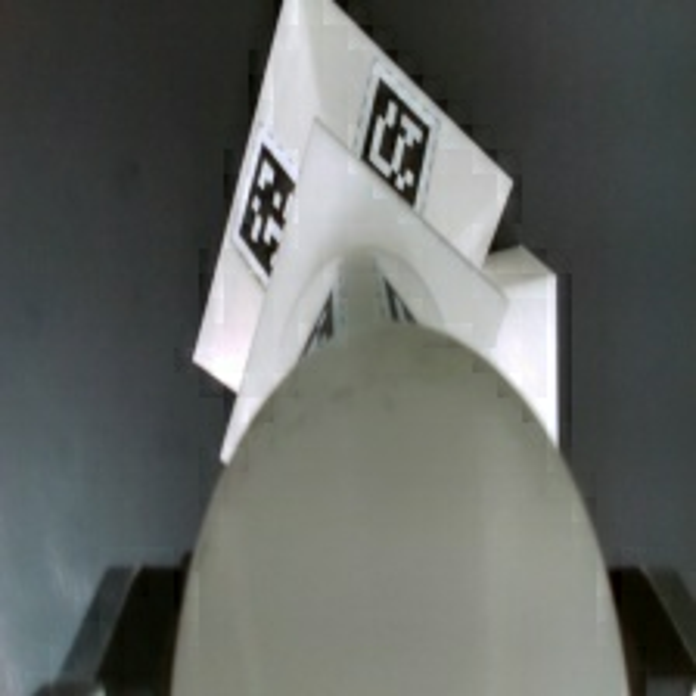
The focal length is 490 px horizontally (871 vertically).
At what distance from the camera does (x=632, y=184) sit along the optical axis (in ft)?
0.632

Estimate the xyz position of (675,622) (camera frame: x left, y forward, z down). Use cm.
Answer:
(-5.8, 8.8, 2.8)

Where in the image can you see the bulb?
(389, 498)

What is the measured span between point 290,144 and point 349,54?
0.088ft

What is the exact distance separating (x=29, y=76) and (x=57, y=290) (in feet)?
0.145

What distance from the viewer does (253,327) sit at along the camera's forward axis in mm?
183

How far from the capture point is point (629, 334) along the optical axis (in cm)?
20.3

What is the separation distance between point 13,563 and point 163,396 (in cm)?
7.7

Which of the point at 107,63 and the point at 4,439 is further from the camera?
the point at 4,439

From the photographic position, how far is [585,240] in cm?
19.5

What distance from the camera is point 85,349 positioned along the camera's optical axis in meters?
0.192

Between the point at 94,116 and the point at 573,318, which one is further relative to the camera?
the point at 573,318

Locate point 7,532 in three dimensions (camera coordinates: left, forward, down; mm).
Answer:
(142, 202, 44)

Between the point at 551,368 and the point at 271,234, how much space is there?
10.2 centimetres

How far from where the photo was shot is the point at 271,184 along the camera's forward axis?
0.576 ft

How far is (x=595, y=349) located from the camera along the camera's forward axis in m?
0.203

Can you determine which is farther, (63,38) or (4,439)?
(4,439)

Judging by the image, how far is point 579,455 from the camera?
0.210 m
